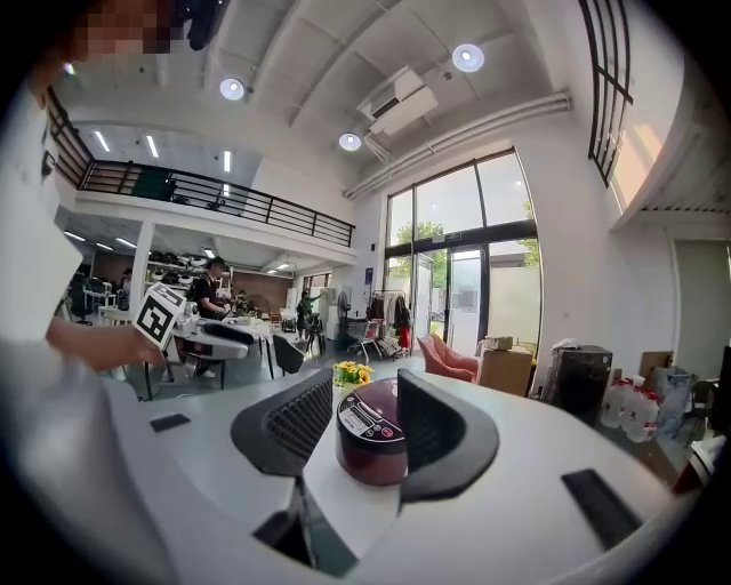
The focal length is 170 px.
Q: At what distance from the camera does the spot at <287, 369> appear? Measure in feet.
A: 5.2 feet, roughly.
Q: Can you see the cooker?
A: yes
